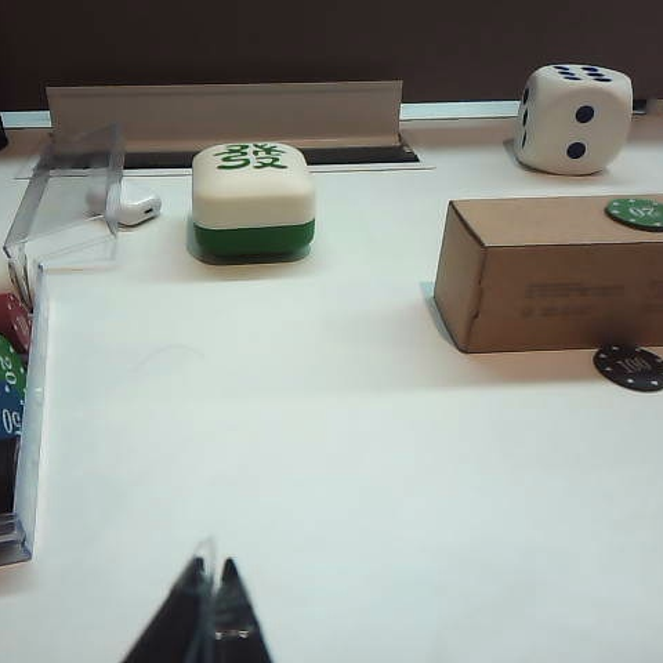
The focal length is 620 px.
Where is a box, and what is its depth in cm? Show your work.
Position in the image: (537, 272)
Edge pixels: (565, 198), (570, 347)
Apparent size = sqrt((570 - 565)^2 + (347 - 198)^2) = 149 px
True size: about 8.7 cm
Distance from the camera = focal length * true size / apparent size = 620 * 8.7 / 149 = 36.2 cm
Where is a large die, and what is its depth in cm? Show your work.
Position in the image: (573, 113)
Edge pixels: (564, 173), (582, 66)
Apparent size = sqrt((582 - 564)^2 + (173 - 66)^2) = 109 px
True size: about 9.8 cm
Distance from the camera = focal length * true size / apparent size = 620 * 9.8 / 109 = 55.7 cm
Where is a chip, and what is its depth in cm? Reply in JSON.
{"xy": [633, 366], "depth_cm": 34.4}
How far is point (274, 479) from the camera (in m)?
0.280
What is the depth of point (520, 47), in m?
0.674
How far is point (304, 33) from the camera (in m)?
0.654
